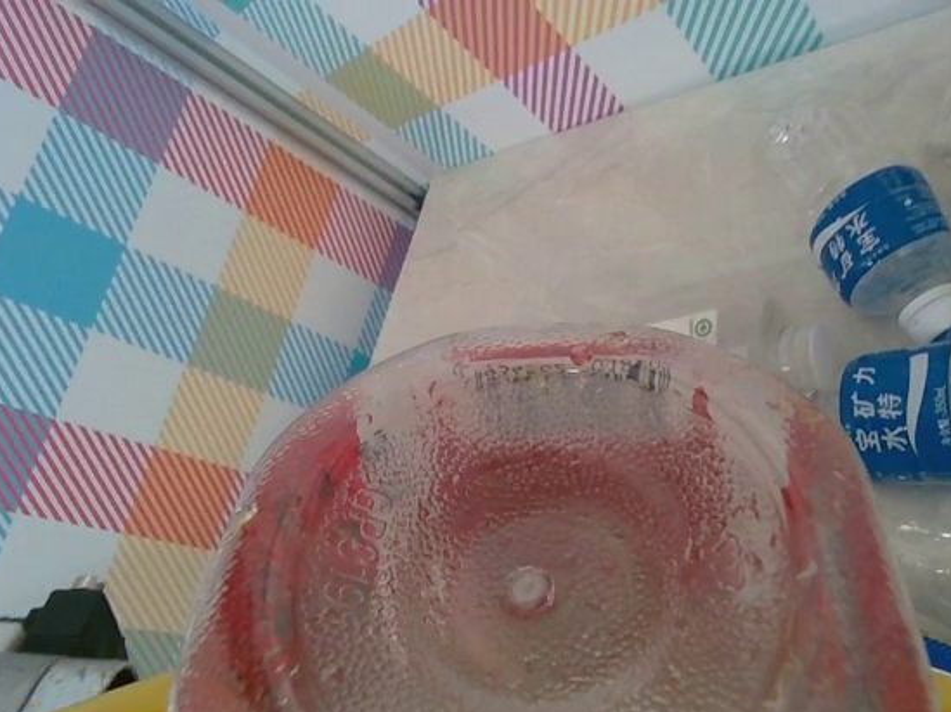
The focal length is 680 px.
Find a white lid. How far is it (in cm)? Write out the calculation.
Location: (943, 307)
Endpoints: (927, 292), (945, 331)
Span in the image = sqrt((945 - 927)^2 + (331 - 292)^2) = 43 px
True span ≈ 2.1 cm
Distance = focal length * true span / span in the image = 680 * 2.1 / 43 = 33.2 cm
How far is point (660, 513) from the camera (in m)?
0.07
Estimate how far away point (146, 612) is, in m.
0.66
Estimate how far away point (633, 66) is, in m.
0.55
